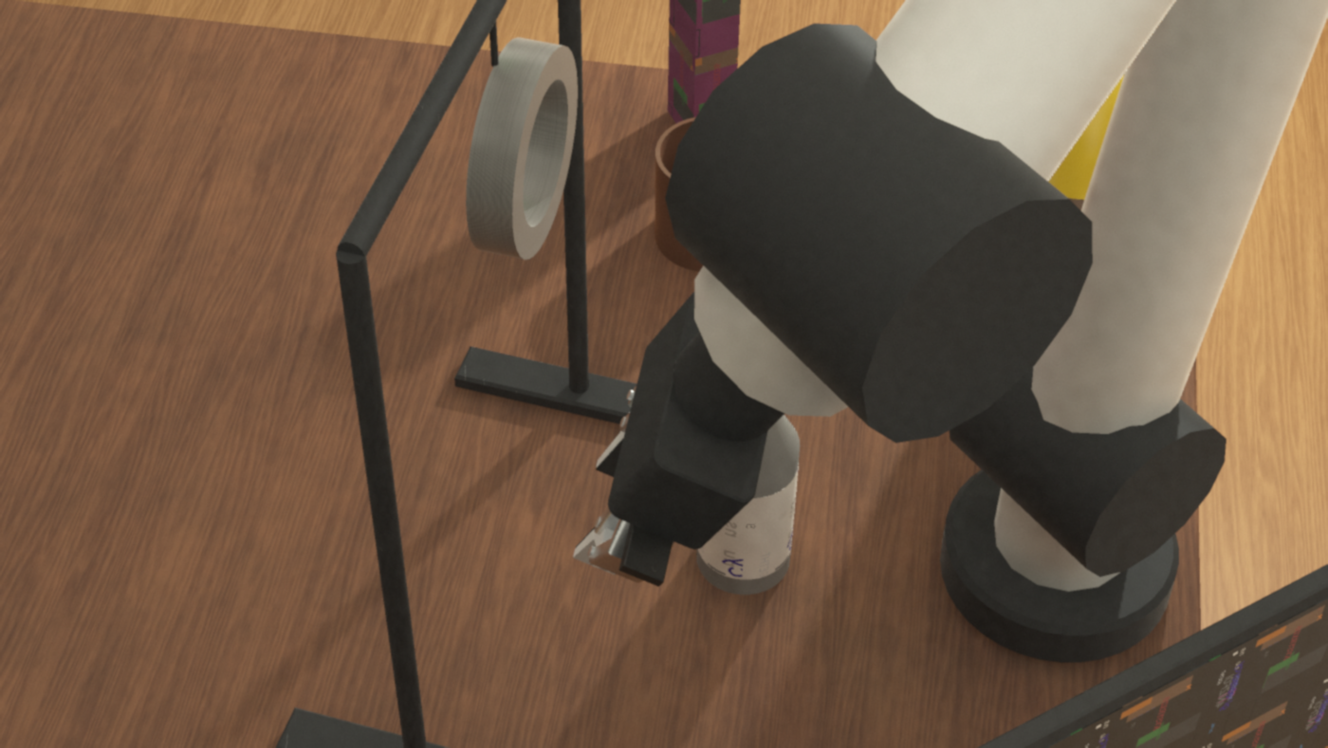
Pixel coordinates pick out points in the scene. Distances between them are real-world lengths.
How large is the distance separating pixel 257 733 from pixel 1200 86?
0.629 metres

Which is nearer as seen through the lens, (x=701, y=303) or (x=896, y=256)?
(x=896, y=256)

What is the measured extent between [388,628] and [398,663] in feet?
0.089

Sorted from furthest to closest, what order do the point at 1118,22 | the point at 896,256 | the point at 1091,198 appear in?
the point at 1091,198, the point at 1118,22, the point at 896,256

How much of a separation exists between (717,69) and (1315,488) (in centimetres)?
93.3

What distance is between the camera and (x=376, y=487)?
1039mm

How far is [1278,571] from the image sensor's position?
2104 mm

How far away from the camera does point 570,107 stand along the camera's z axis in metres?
1.148

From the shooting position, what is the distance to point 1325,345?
2308 millimetres

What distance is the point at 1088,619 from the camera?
4.162ft

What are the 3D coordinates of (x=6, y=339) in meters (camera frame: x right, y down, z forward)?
(-0.436, -0.023, 1.457)

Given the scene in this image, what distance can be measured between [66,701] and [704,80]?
24.13 inches

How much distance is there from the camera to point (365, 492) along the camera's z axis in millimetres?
1372

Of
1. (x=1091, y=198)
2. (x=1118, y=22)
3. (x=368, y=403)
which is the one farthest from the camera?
(x=1091, y=198)

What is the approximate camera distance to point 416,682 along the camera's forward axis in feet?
3.819

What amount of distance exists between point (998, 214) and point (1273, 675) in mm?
225

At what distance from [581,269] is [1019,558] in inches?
12.33

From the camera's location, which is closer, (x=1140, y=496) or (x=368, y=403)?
(x=368, y=403)

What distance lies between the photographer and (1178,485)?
1216 mm

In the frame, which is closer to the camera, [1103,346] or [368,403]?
[368,403]

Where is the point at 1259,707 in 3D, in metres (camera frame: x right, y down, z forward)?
(0.227, 0.127, 0.840)

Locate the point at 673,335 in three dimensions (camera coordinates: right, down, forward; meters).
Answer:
(0.004, -0.016, 0.917)

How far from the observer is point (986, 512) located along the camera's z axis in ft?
4.335
